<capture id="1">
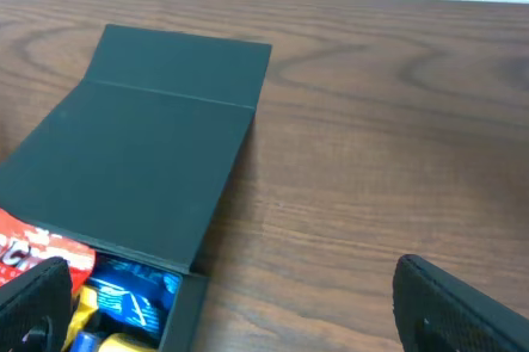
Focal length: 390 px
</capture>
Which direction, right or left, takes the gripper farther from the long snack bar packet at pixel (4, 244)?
right

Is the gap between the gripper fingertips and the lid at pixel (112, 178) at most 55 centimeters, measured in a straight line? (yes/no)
yes

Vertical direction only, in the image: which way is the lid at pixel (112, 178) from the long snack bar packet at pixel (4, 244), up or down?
up

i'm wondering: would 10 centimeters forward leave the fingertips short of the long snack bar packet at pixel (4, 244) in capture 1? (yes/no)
yes

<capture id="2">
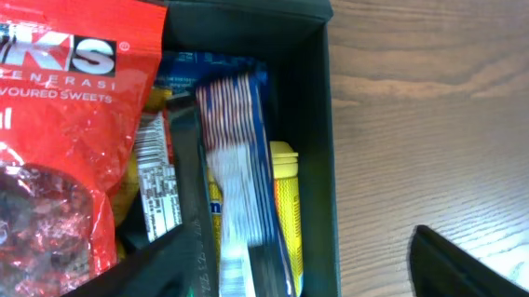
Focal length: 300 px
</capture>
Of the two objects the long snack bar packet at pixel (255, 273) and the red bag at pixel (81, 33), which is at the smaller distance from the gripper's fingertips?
the long snack bar packet

